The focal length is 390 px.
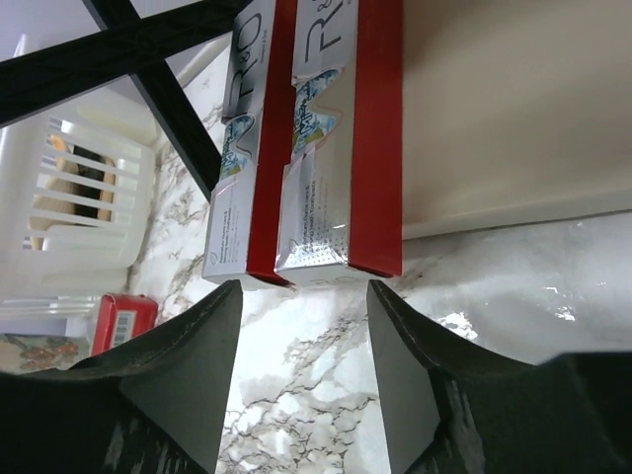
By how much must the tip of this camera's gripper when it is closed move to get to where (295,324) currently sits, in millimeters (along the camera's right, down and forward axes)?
(-10, 40, 122)

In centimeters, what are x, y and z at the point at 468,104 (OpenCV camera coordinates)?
(6.9, -6.2, 17.6)

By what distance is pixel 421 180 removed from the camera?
0.187 metres

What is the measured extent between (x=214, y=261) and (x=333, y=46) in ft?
0.432

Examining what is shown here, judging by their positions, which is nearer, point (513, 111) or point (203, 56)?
point (513, 111)

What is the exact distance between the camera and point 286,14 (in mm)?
238

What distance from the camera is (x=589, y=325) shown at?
152mm

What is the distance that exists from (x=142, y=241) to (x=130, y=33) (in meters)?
0.311

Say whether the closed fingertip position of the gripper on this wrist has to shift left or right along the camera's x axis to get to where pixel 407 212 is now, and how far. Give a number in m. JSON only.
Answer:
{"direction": "right", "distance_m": 0.049}

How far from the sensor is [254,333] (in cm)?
30.3

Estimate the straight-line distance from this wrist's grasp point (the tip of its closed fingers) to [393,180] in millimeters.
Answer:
72

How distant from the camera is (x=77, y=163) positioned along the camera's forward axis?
422 mm

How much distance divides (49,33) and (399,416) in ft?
1.863

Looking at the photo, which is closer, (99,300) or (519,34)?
(519,34)

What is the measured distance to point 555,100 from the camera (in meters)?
0.150

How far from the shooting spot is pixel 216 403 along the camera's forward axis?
11.3cm

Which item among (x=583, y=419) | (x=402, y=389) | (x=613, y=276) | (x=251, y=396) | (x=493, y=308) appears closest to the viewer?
(x=583, y=419)

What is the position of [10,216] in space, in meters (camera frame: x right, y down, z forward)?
(-0.299, -0.022, 0.372)

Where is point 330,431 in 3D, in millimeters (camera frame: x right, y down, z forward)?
(7, 117, 234)

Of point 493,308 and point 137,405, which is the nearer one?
point 137,405

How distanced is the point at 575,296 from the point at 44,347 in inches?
25.69

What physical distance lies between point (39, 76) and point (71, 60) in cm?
2.1

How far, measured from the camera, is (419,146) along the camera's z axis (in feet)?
0.629

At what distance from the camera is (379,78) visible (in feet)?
0.617

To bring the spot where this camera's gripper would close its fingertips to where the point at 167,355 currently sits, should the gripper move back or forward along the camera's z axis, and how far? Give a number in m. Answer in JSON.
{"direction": "back", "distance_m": 0.069}

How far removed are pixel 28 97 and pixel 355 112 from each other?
17.0cm

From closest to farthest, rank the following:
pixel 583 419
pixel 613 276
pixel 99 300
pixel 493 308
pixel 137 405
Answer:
1. pixel 583 419
2. pixel 137 405
3. pixel 613 276
4. pixel 493 308
5. pixel 99 300
